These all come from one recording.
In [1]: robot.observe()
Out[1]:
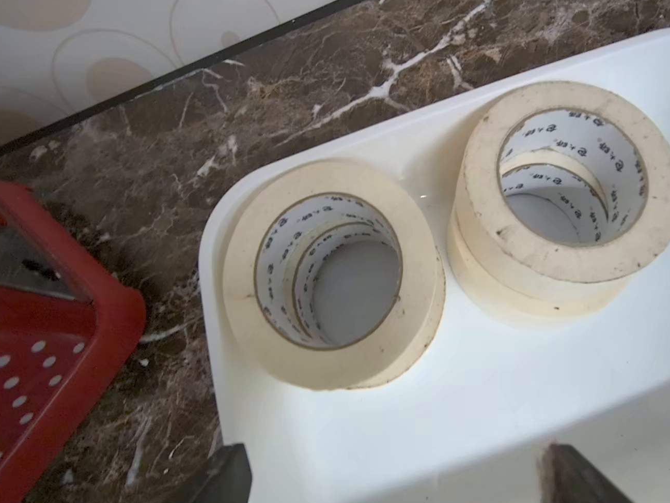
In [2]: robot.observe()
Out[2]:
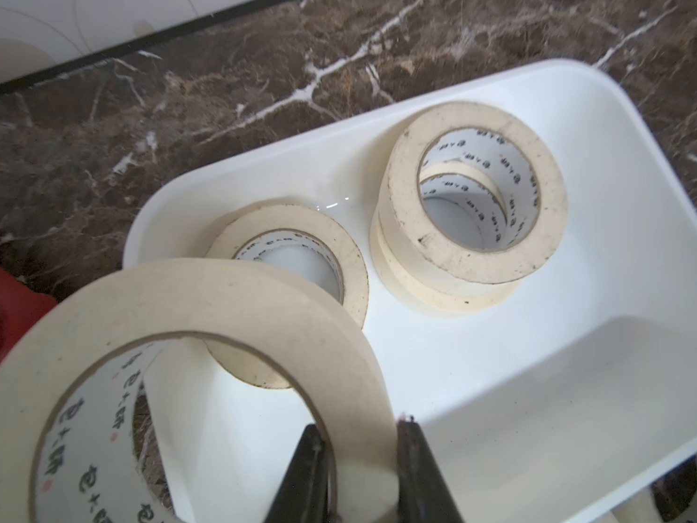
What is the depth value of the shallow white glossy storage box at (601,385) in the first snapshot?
7.9 inches

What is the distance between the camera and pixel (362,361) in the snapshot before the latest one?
6.8 inches

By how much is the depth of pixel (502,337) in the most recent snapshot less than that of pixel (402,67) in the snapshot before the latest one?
2.2 inches

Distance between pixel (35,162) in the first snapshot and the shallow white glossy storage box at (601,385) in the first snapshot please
19.2 inches

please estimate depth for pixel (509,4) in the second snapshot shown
12.8 inches

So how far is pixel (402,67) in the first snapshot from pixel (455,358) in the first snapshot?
9.3 inches

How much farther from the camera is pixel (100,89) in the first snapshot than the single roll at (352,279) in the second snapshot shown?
6.7 inches

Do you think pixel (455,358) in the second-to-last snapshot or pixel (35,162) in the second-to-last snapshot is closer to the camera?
Pixel (455,358) in the second-to-last snapshot

